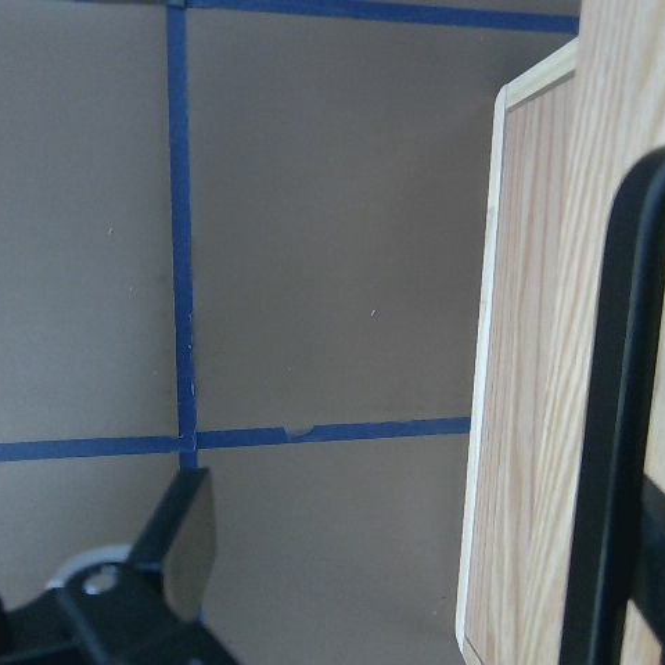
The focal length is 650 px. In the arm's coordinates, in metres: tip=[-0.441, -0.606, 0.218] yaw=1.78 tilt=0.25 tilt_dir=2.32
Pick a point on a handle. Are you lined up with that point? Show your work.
Handle: pixel (626, 416)
Going straight down, the gripper lands at: (308, 369)
Offset right in the picture ~ 0.030 m
Offset up in the picture ~ 0.025 m (measured in the arm's xy plane; from this camera angle, the point appears below the landing spot)
Picture right, in the arm's axes = (cos(yaw), sin(yaw)) = (cos(1.78), sin(1.78)) = (-0.208, 0.978)
Picture up, in the arm's axes = (-sin(yaw), cos(yaw)) = (-0.978, -0.208)
Move = offset right * picture right + offset up * picture up = 0.030 * (-0.208, 0.978) + 0.025 * (-0.978, -0.208) = (-0.031, 0.024) m
Goal = tip + move = (-0.441, -0.606) + (-0.031, 0.024) = (-0.472, -0.582) m
Distance to move = sqrt((-0.031)**2 + 0.024**2) = 0.039 m
Lined up (within 0.02 m)? 0.039 >= 0.02, so no
